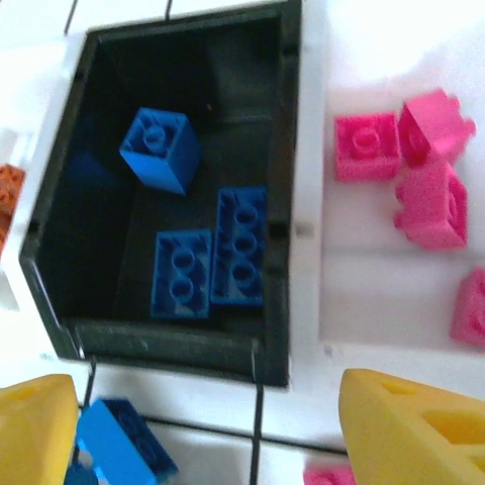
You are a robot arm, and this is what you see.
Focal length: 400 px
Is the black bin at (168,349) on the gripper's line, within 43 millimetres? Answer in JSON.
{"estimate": false}
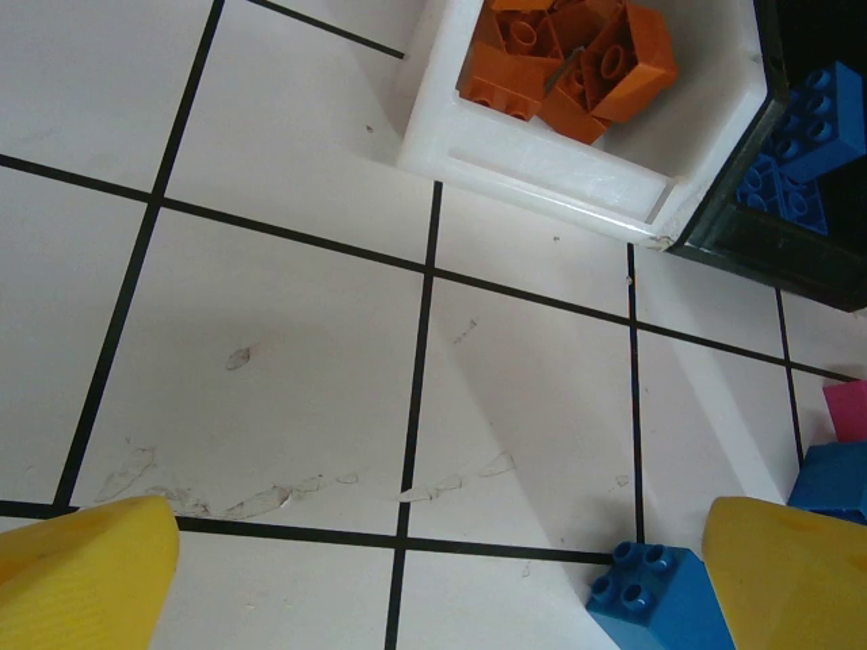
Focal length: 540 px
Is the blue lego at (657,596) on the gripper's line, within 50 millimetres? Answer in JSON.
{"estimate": false}
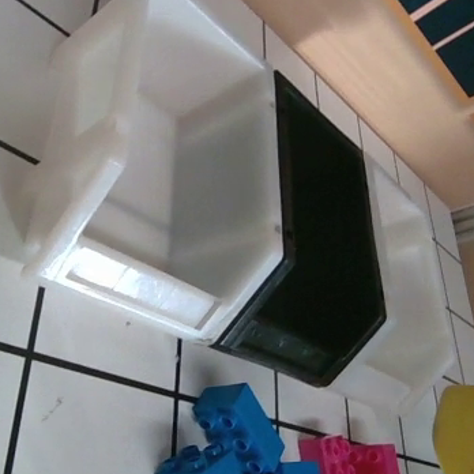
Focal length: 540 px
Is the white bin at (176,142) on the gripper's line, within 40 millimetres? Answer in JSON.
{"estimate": false}
